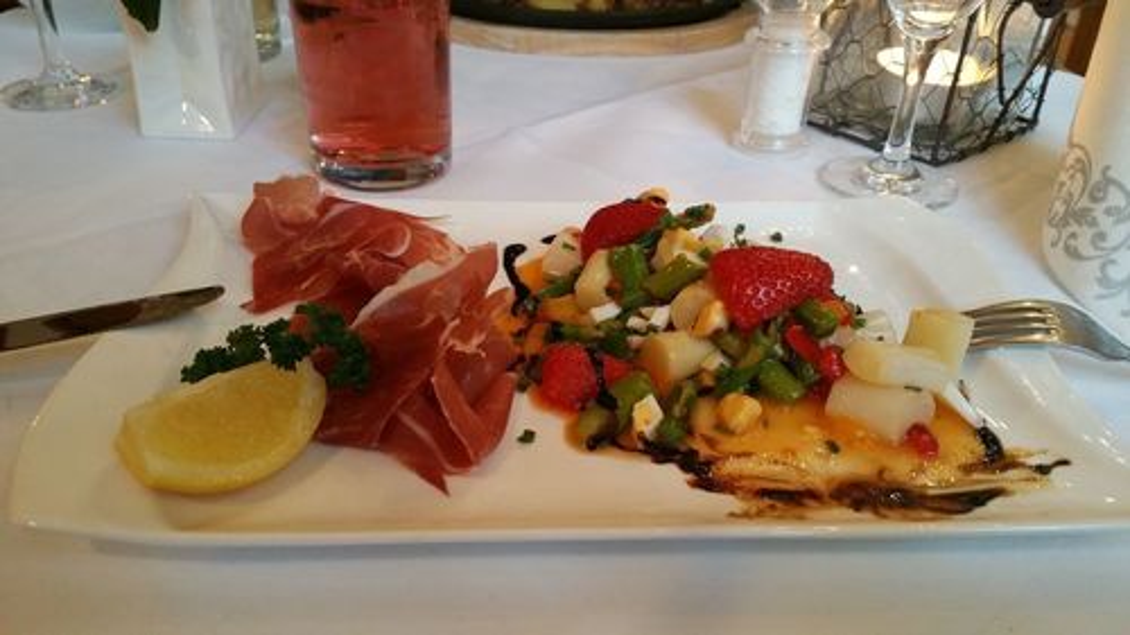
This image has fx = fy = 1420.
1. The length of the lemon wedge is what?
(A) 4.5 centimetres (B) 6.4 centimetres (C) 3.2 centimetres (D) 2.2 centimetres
B
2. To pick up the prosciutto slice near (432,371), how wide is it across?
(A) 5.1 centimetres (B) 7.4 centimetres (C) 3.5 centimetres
B
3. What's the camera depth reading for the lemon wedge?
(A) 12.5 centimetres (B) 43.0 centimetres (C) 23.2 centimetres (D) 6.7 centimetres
B
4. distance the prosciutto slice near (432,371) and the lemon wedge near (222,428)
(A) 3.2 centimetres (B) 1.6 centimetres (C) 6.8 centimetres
C
